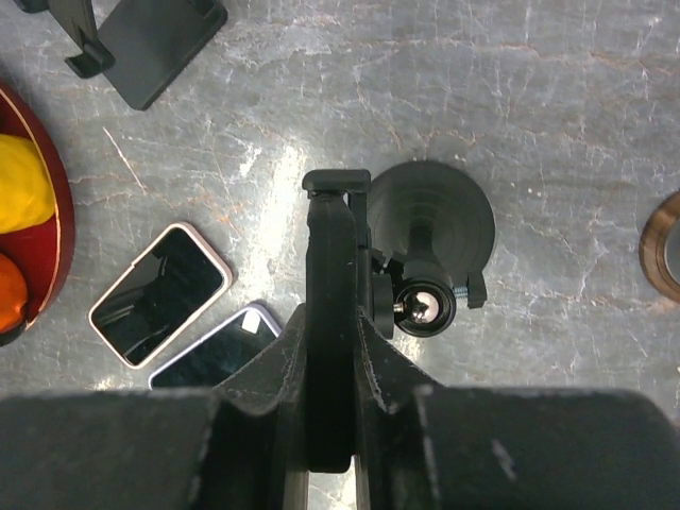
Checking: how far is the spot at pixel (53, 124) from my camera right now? The z-distance from the camera to the spot at pixel (53, 124) is 14.8 inches.
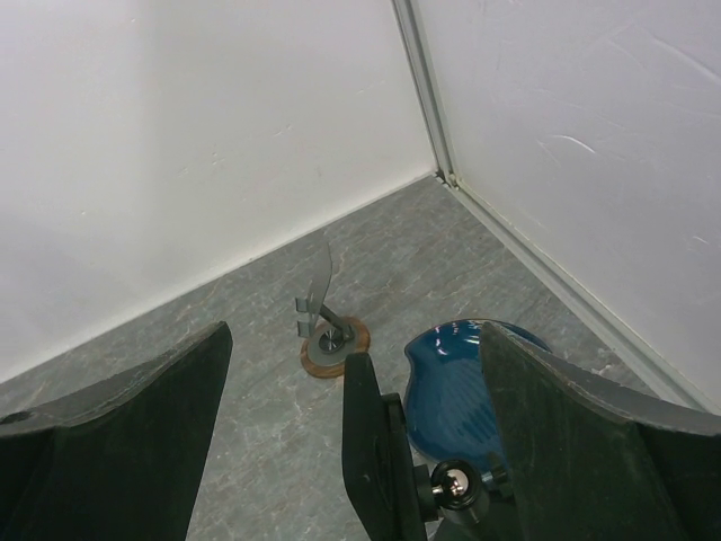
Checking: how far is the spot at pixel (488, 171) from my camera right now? The z-distance from the camera to the spot at pixel (488, 171) is 26.1 inches.
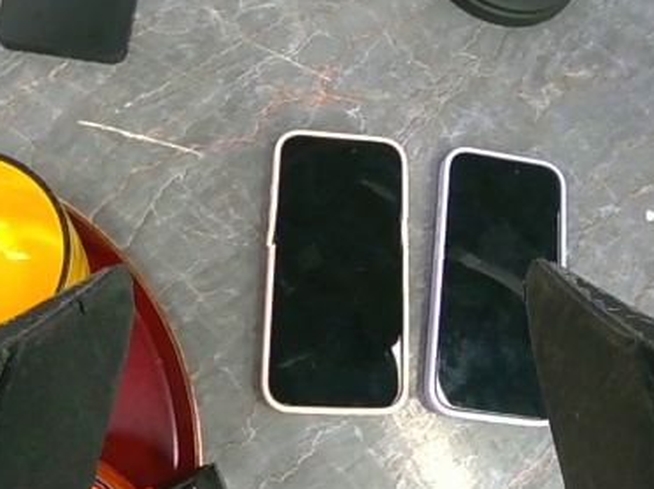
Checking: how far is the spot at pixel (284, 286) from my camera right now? The z-distance from the camera to the spot at pixel (284, 286) is 14.2 inches.
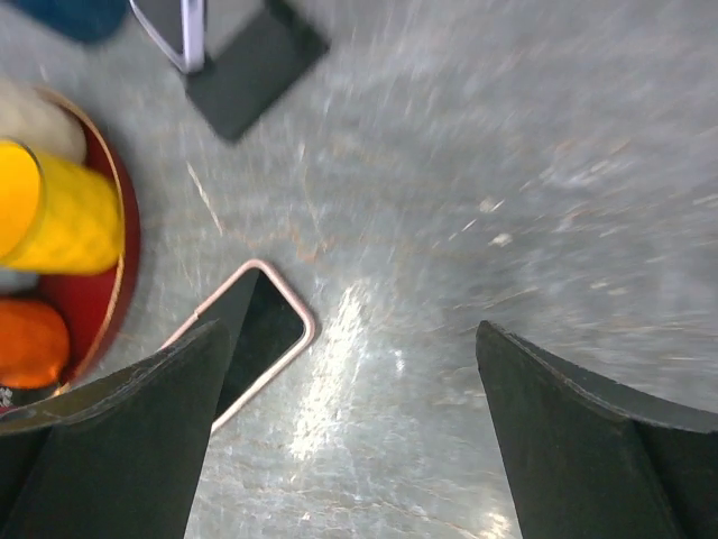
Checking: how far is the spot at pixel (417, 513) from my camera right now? The z-distance from the camera to the spot at pixel (417, 513) is 11.2 inches.
